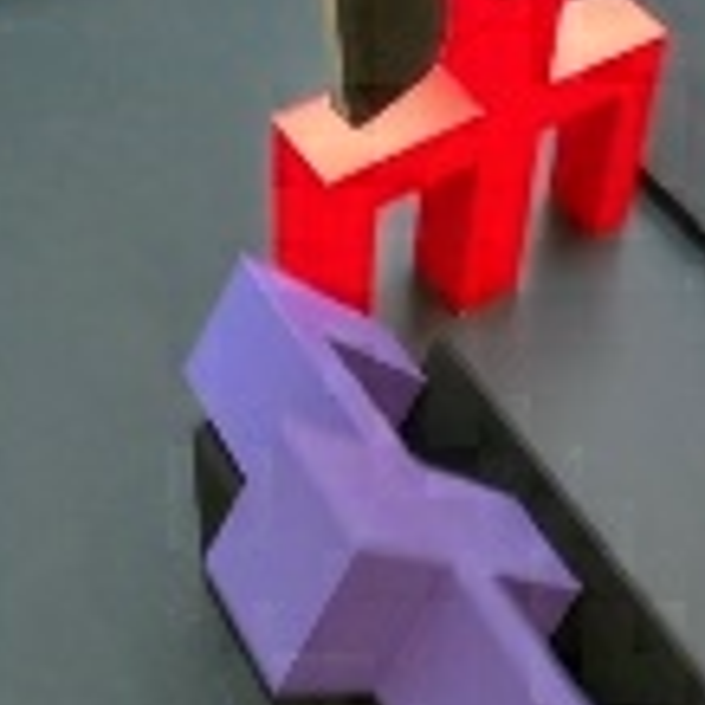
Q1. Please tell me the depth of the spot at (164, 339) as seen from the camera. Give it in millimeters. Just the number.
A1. 367

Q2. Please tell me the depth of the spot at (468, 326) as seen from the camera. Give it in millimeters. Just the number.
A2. 380

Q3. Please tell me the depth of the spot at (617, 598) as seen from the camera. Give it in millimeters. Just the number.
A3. 266

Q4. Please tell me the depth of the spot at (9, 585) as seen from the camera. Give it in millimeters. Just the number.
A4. 305

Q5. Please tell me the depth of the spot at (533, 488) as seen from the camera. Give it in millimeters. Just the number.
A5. 289

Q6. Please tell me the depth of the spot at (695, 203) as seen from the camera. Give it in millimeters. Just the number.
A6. 414

